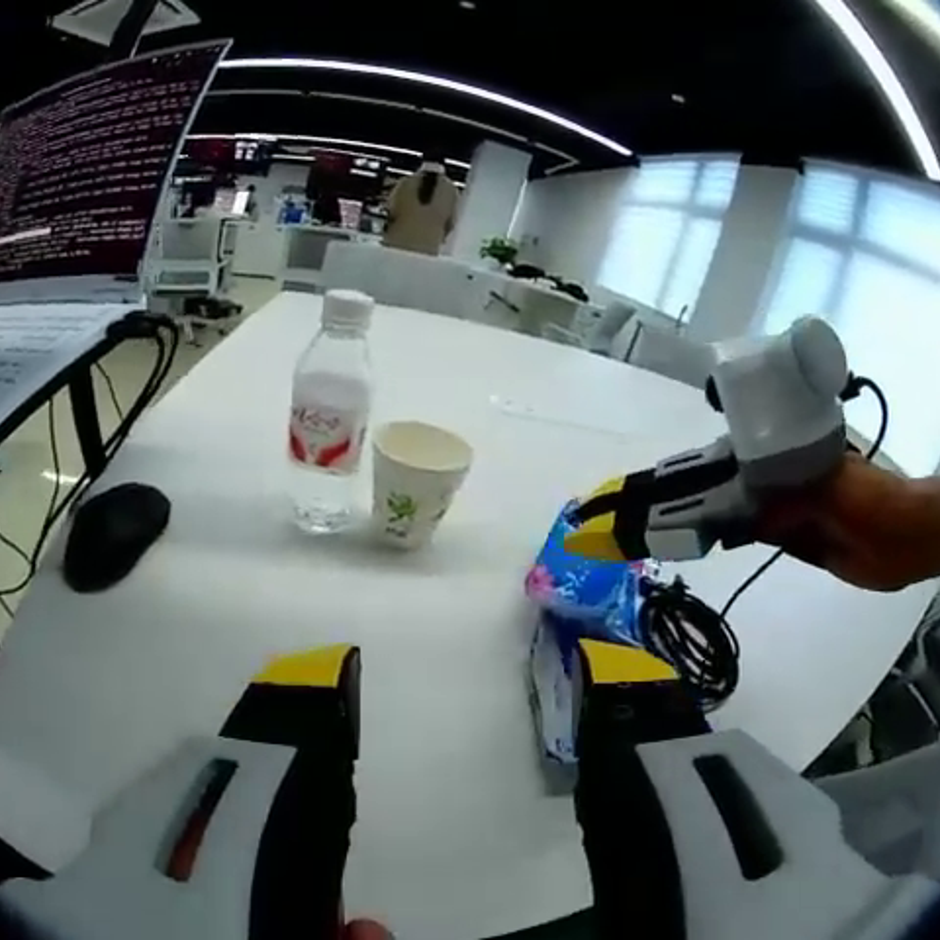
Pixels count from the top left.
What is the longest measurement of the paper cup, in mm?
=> 93 mm
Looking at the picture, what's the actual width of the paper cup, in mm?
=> 58 mm
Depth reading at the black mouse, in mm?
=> 204 mm
